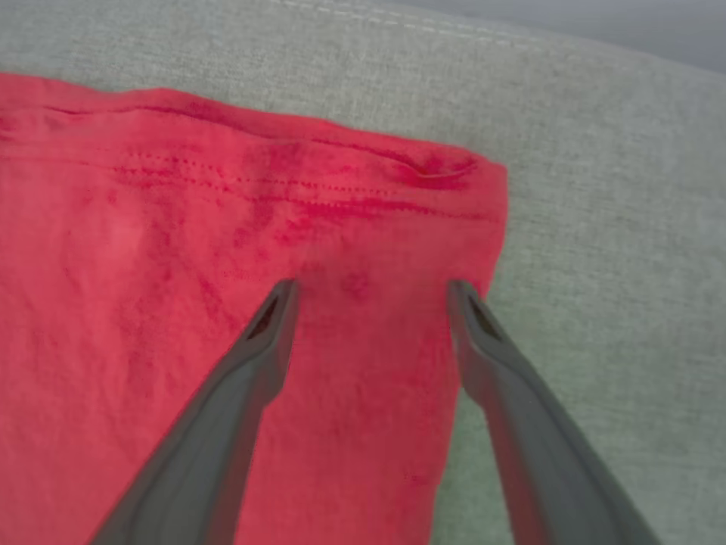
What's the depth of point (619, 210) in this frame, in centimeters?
12.8 centimeters
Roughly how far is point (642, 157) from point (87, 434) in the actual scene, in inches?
8.3 inches
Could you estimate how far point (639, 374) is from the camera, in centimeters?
11.8 centimeters
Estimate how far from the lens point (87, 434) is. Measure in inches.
4.6 inches
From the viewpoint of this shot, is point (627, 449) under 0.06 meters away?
Nope
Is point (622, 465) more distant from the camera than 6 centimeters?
Yep
